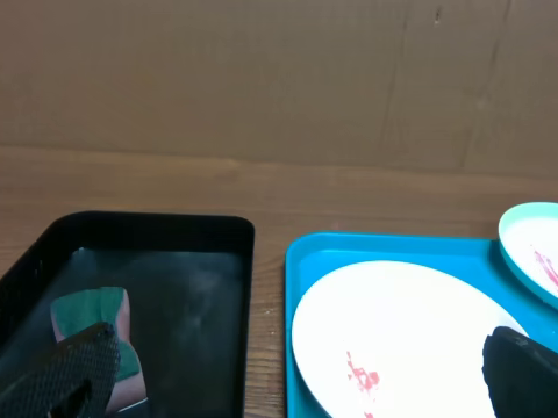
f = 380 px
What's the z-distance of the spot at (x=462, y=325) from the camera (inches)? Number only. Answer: 12.1
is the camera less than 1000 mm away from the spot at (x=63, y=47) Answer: yes
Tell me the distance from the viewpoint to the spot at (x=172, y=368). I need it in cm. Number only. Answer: 27.4
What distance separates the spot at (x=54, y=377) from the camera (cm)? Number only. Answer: 7.4
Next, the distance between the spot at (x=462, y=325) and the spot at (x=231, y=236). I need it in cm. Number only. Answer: 22.5
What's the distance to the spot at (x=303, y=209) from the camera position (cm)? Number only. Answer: 48.9
